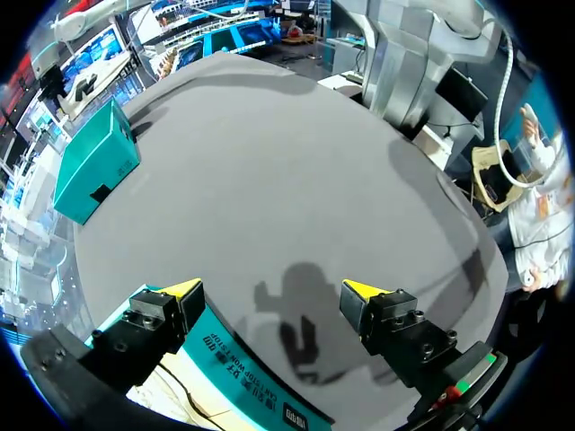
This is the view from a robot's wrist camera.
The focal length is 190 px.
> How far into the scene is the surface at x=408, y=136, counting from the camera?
73.7 centimeters
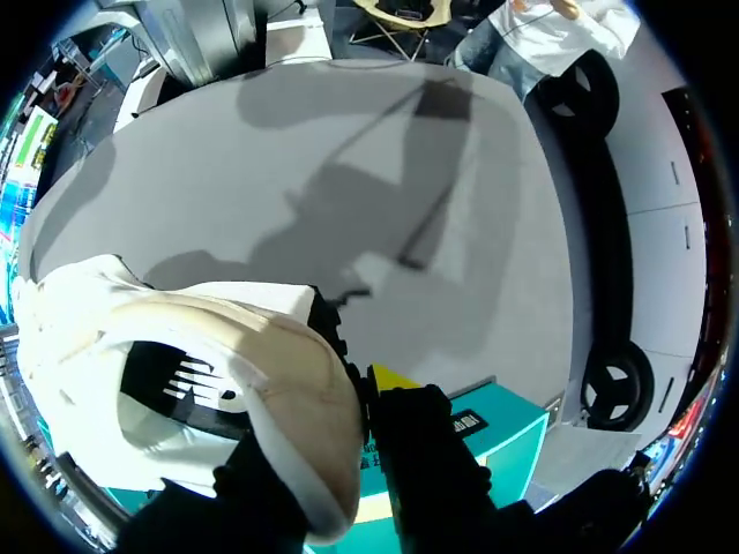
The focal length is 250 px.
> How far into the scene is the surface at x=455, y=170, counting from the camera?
34.7 centimeters
